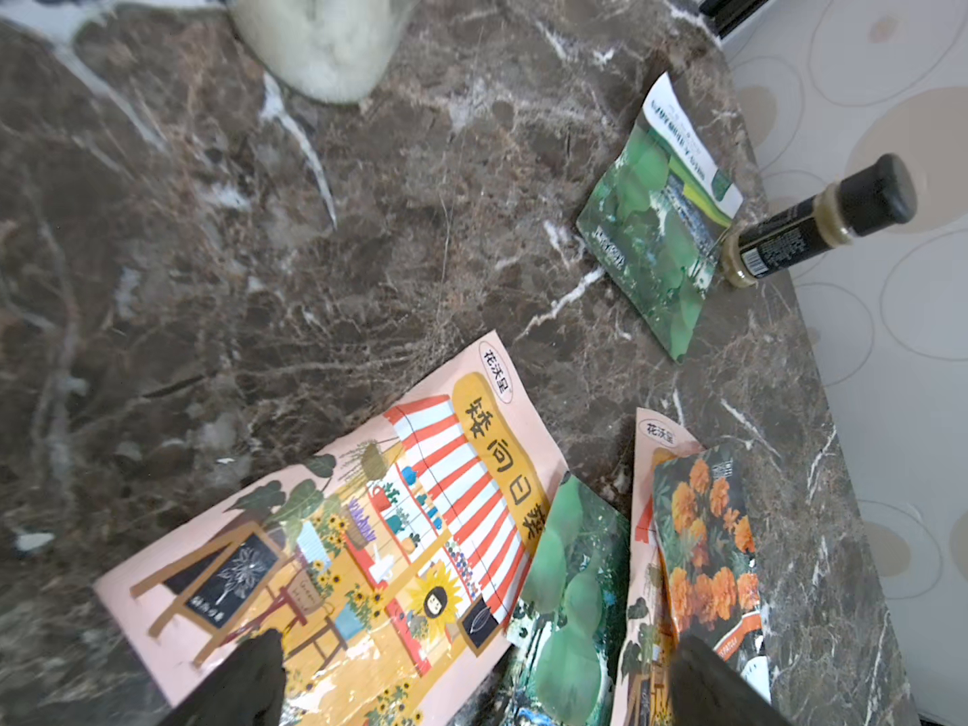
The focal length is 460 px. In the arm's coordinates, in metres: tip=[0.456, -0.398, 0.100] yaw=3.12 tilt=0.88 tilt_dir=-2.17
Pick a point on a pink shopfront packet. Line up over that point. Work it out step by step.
Pink shopfront packet: pixel (362, 563)
Where the gripper would land: (345, 606)
Error right in the image ~ 0.006 m
Error up in the image ~ 0.013 m
Image right, in the arm's axes = (cos(yaw), sin(yaw)) = (cos(3.12), sin(3.12)) = (-1.000, 0.022)
Image up, in the arm's axes = (-sin(yaw), cos(yaw)) = (-0.022, -1.000)
Move = error right * image right + error up * image up = 0.006 * (-1.000, 0.022) + 0.013 * (-0.022, -1.000) = (-0.006, -0.013) m
New position = tip + move = (0.456, -0.398) + (-0.006, -0.013) = (0.450, -0.411) m
Distance to move = sqrt((-0.006)**2 + (-0.013)**2) = 0.014 m
Lined up to begin with (within 0.02 m)? 0.014 < 0.02, so yes
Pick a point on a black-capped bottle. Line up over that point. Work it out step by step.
Black-capped bottle: pixel (812, 224)
Where the gripper would land: (345, 606)
Error right in the image ~ 0.280 m
Error up in the image ~ 0.206 m
Image right, in the arm's axes = (cos(yaw), sin(yaw)) = (cos(3.12), sin(3.12)) = (-1.000, 0.022)
Image up, in the arm's axes = (-sin(yaw), cos(yaw)) = (-0.022, -1.000)
Move = error right * image right + error up * image up = 0.280 * (-1.000, 0.022) + 0.206 * (-0.022, -1.000) = (-0.285, -0.200) m
New position = tip + move = (0.456, -0.398) + (-0.285, -0.200) = (0.171, -0.598) m
Distance to move = sqrt((-0.285)**2 + (-0.200)**2) = 0.348 m
Lined up to begin with (within 0.02 m)? 0.348 >= 0.02, so no
